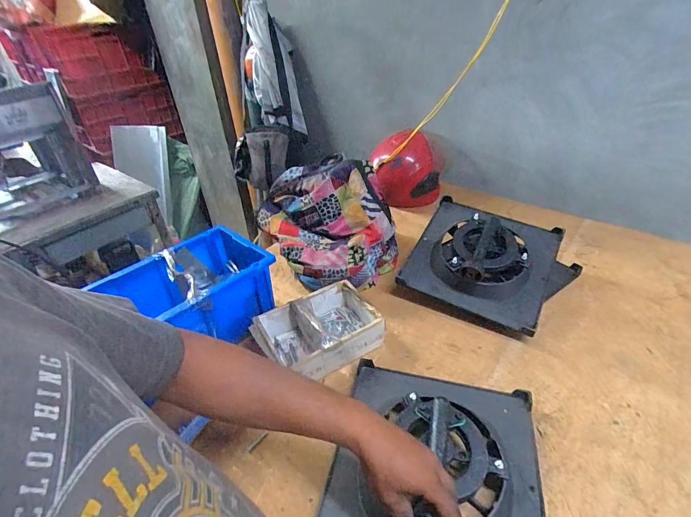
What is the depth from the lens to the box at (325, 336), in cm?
72.4
